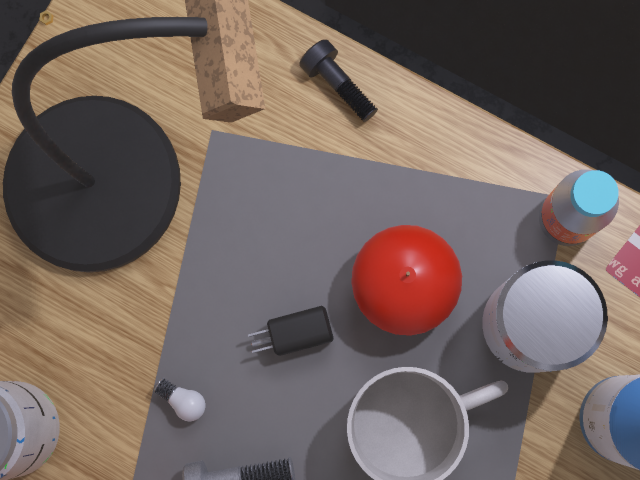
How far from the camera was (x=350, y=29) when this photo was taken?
5.988 feet

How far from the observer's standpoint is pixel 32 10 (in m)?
1.863

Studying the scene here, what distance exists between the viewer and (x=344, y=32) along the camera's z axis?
5.988 feet

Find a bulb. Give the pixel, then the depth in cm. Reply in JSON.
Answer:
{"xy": [181, 400], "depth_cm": 80.8}

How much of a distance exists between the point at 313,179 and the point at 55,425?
0.275m

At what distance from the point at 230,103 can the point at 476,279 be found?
13.82 inches

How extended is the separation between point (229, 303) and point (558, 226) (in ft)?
0.848

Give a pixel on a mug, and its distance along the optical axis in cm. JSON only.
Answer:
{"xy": [412, 424], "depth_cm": 81.3}

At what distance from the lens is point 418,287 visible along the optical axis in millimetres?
757

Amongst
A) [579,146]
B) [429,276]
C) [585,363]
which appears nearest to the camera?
[429,276]

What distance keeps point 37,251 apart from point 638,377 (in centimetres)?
45.8

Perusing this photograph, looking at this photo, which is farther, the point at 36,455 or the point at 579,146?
the point at 579,146

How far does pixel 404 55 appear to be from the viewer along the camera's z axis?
1.814m

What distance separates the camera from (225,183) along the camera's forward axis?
851 millimetres

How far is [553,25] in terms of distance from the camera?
1.391 m

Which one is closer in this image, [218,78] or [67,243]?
[218,78]

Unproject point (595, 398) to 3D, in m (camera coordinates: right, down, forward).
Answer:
(0.198, 0.114, 0.770)

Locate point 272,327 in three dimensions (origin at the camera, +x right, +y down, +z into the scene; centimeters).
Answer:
(-3.6, 6.6, 80.4)

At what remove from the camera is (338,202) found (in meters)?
0.844
